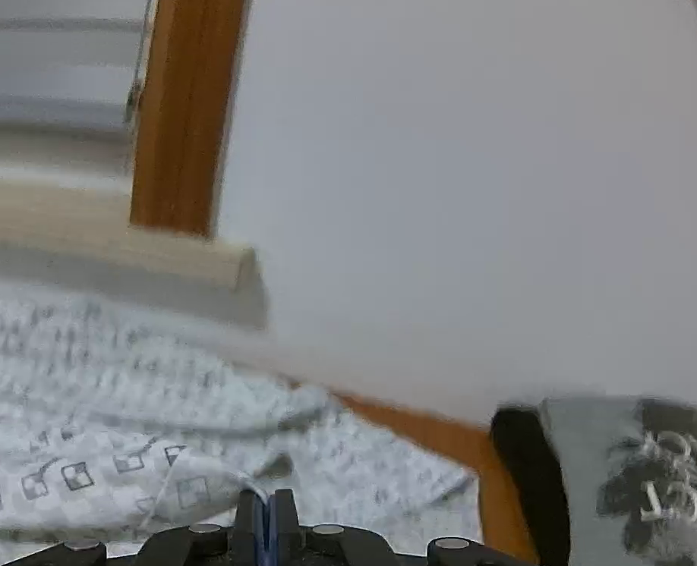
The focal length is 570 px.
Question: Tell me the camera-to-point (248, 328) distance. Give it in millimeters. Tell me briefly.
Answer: Its depth is about 497mm.

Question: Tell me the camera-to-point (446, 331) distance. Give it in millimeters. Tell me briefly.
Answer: Its depth is about 489mm.

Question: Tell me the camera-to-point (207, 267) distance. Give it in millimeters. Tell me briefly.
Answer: Its depth is about 446mm.

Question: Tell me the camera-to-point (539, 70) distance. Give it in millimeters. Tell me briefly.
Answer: Its depth is about 425mm.

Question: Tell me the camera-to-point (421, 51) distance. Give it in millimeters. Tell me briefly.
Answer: Its depth is about 425mm.

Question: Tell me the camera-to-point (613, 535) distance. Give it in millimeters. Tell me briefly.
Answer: Its depth is about 325mm.

